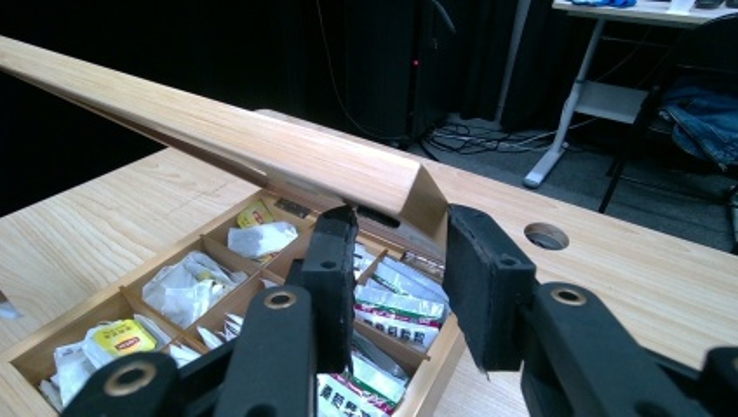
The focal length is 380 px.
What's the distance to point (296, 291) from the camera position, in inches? 2.8 in
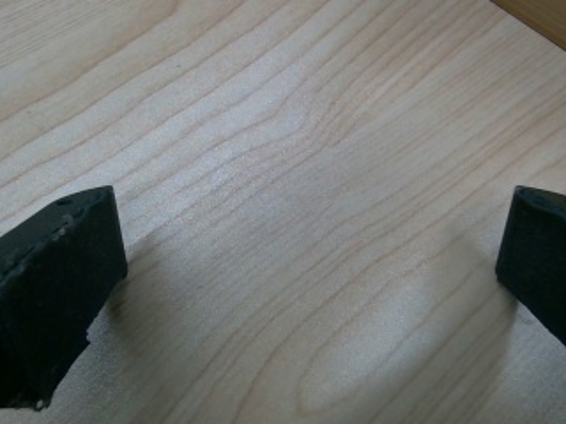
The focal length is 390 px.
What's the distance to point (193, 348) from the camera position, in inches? 3.5 in
